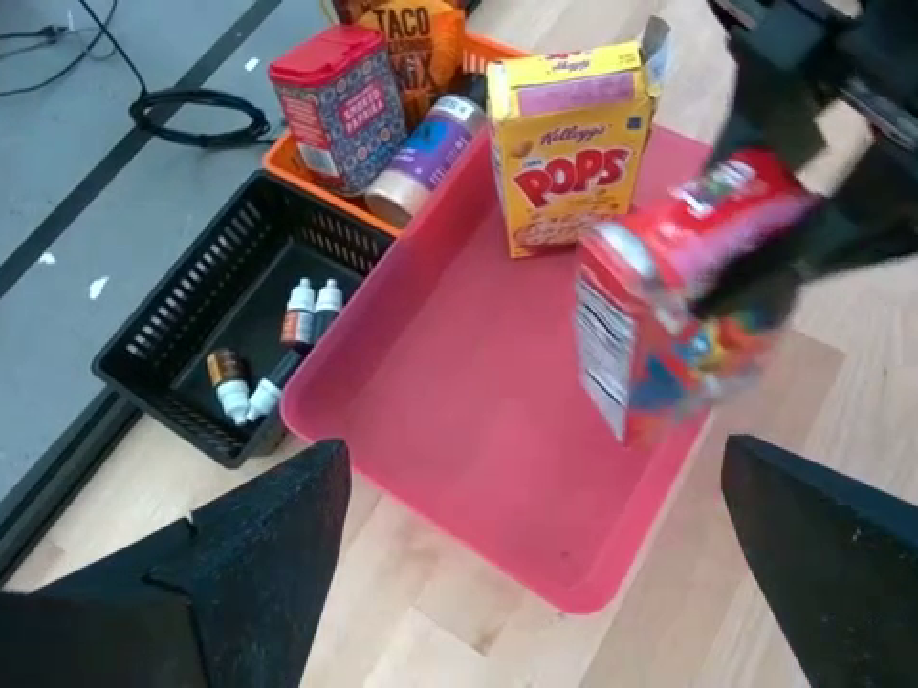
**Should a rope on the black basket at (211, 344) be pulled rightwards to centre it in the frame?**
Yes

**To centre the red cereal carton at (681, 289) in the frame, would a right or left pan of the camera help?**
Right

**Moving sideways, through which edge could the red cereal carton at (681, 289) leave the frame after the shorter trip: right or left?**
Right

